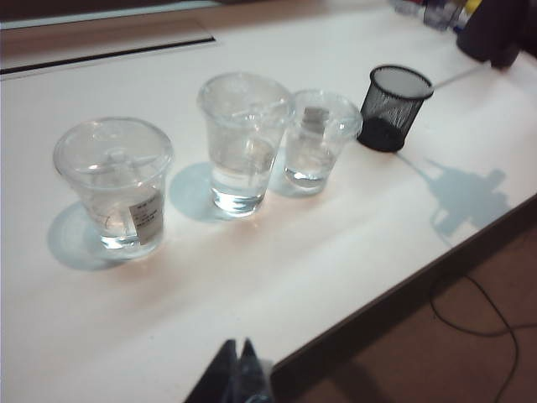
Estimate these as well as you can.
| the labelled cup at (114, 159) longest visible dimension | 0.13 m |
